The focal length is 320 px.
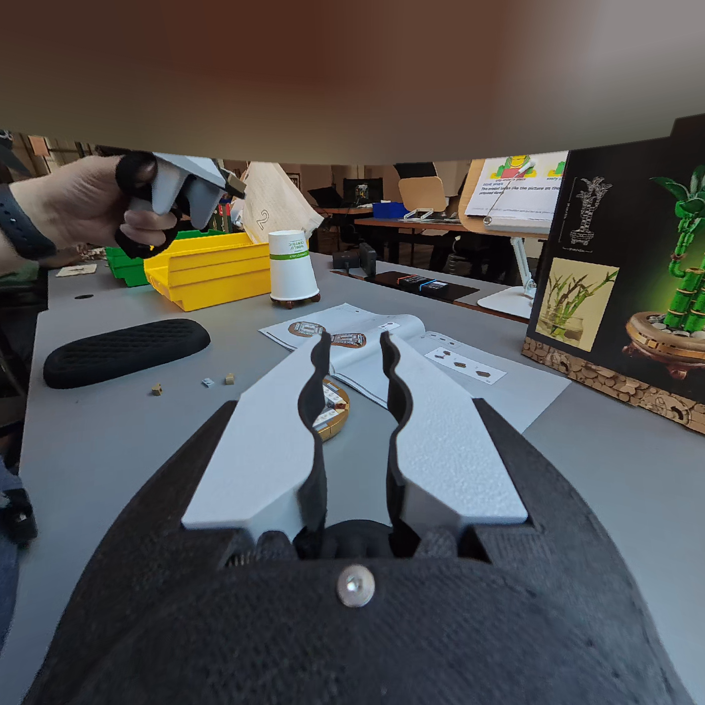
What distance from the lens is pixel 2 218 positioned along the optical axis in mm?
299

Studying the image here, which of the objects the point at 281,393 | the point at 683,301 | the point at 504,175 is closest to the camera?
the point at 281,393

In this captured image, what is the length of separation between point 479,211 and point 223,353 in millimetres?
440

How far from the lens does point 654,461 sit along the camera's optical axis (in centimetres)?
23.7

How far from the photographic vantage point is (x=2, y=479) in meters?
0.216

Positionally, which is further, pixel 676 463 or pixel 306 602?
pixel 676 463

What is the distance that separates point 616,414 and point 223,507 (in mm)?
349

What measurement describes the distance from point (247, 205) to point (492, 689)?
2.852 ft

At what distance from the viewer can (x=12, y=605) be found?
0.176 metres

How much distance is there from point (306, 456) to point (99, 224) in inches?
14.70

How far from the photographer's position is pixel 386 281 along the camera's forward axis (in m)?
0.743

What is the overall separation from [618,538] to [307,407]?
0.713 ft

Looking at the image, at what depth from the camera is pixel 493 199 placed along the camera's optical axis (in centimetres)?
49.4

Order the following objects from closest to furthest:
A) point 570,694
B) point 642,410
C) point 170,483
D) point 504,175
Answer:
point 570,694 < point 170,483 < point 642,410 < point 504,175

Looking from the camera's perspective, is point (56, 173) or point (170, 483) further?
point (56, 173)

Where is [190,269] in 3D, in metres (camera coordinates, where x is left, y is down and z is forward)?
(0.281, -0.144, 0.572)

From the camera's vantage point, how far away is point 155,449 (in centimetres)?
27.8

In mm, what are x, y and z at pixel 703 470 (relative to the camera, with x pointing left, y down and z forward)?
(-257, 87, 227)

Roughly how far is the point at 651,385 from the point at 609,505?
14.2cm

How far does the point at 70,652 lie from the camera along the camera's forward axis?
0.046 m

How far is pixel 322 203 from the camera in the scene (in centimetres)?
280.2

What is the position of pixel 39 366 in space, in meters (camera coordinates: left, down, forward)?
(0.408, 0.018, 0.430)

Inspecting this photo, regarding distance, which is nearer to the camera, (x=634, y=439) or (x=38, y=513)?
(x=38, y=513)
